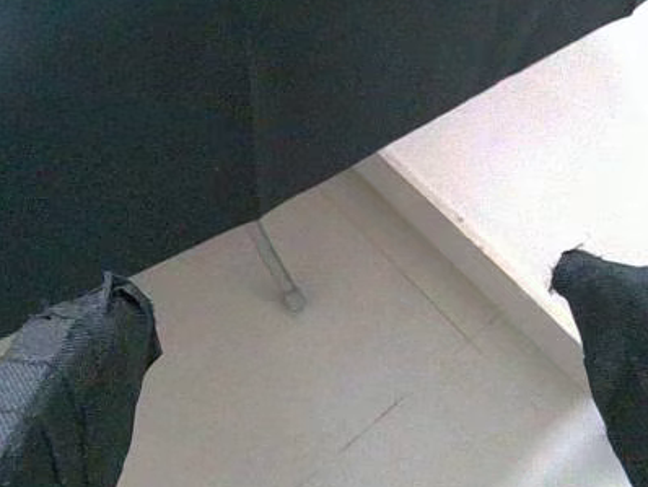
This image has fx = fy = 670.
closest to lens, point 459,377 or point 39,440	point 39,440
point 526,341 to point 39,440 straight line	97cm
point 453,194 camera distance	105cm
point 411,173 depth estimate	107cm
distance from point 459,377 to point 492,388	5cm
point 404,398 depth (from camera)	89cm
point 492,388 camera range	92cm
